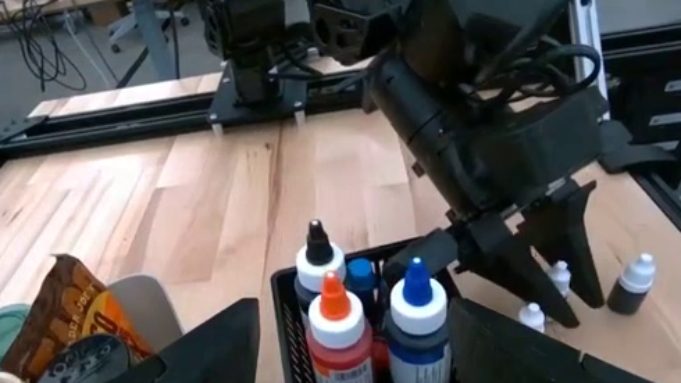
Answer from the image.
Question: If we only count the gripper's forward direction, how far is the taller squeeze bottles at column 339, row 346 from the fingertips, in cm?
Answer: About 9.3 cm.

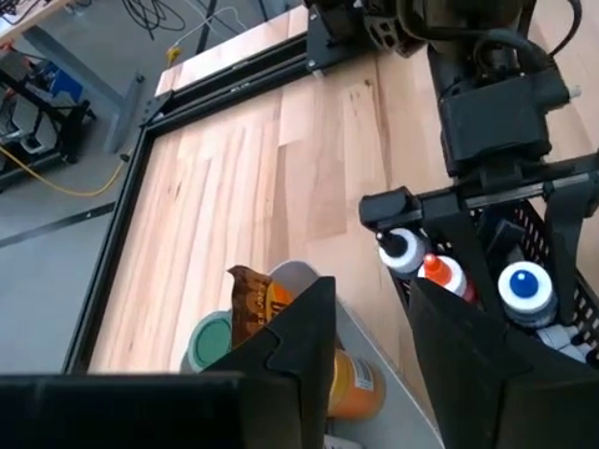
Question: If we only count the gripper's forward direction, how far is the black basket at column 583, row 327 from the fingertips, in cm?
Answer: About 11.0 cm.

